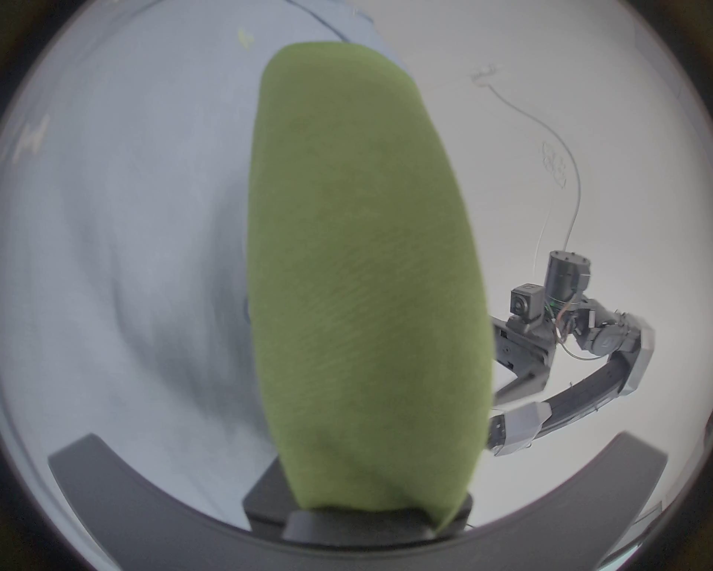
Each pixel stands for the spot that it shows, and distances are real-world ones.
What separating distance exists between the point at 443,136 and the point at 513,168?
0.388 meters

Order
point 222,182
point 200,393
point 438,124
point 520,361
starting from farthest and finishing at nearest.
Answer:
1. point 438,124
2. point 520,361
3. point 222,182
4. point 200,393

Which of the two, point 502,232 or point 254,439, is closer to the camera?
point 254,439

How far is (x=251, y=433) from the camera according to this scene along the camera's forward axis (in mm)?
95

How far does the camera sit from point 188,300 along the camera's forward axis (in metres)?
0.082

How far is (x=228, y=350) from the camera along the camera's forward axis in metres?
0.097

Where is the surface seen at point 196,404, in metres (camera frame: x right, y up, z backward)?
(-0.088, -0.065, -0.075)

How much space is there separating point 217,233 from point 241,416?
0.113m

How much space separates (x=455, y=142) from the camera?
2.464ft

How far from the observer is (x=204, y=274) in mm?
91

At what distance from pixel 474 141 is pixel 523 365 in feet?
3.352

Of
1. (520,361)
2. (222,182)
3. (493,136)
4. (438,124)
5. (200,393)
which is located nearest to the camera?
(200,393)

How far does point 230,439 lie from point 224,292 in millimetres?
92

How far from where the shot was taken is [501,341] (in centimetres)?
18.1

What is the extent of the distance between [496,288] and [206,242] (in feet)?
3.010

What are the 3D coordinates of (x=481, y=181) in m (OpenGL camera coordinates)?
(0.564, 0.467, -0.704)

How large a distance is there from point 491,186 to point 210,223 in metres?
0.985

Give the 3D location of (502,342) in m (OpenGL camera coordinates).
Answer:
(0.165, -0.065, -0.179)

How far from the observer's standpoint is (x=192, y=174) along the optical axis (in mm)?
83

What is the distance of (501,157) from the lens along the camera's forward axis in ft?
2.078

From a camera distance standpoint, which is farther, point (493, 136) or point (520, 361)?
point (493, 136)

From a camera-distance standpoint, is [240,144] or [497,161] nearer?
[240,144]

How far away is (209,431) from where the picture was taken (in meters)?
0.076
